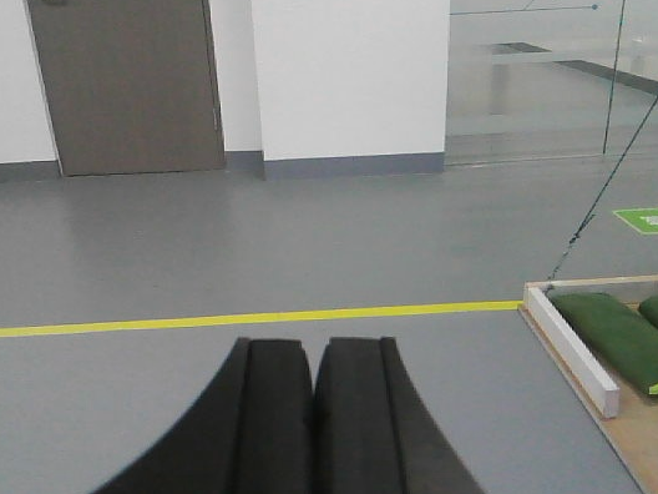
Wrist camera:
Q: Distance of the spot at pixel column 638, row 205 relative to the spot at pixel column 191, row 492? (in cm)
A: Around 295.9 cm.
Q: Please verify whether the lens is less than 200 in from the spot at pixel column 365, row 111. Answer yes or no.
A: Yes
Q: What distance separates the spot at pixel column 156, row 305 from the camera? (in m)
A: I'd estimate 2.040 m.
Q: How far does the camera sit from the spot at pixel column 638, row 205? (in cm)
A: Estimated at 270.3 cm.
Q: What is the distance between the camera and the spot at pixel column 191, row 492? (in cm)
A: Looks like 8.5 cm.
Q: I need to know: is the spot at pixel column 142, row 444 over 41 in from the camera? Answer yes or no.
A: Yes
